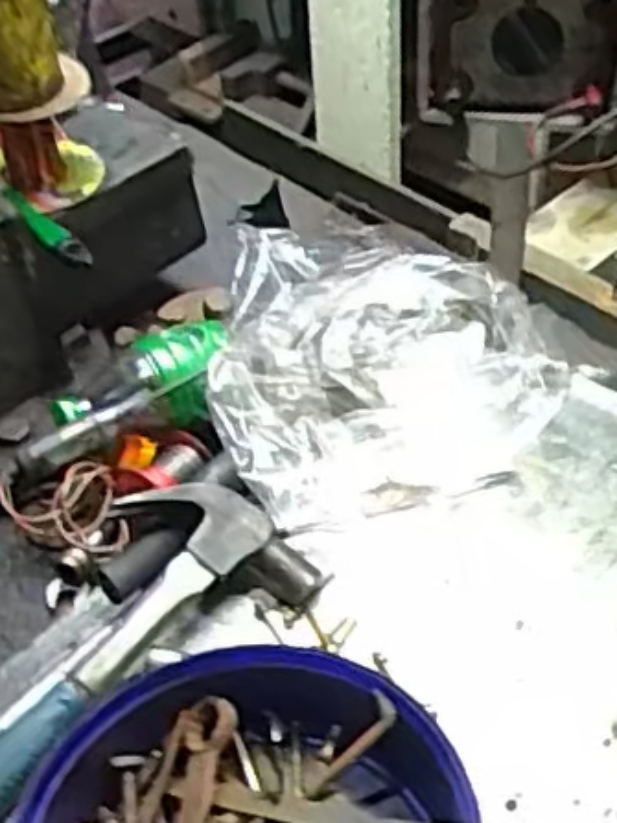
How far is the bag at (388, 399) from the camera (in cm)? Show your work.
Edge pixels: (207, 379), (571, 379)
Actual span ≈ 26.1 cm
Apparent span = 571 - 207 = 364 px
Focal length ≈ 1090 px
Depth = focal length * actual span / apparent span = 1090 * 26.1 / 364 = 78.2 cm
